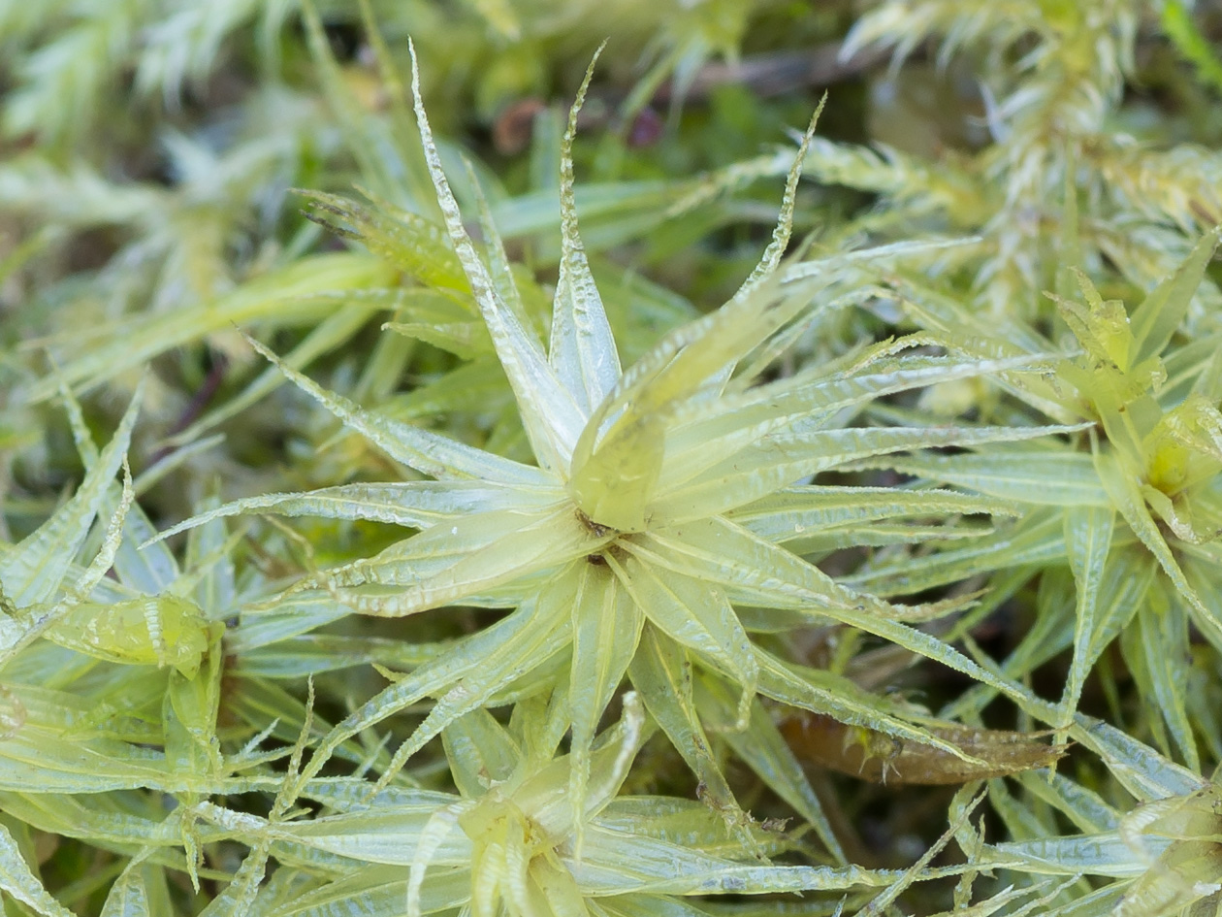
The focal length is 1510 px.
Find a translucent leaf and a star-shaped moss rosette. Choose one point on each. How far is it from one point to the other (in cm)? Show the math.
Translucent leaf: pixel (506, 329), depth ≈ 3.0 cm
Star-shaped moss rosette: pixel (640, 511), depth ≈ 2.9 cm
Gap in the image plane ≈ 0.4 cm
Depth gap = 3.0 - 2.9 = 0.1 cm
Straight-line distance = √(gap in the image plane² + depth gap²) = √(0.4² + 0.1²) = 0.4 cm
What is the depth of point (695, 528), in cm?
2.9
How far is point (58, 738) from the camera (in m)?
0.031
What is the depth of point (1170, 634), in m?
0.032
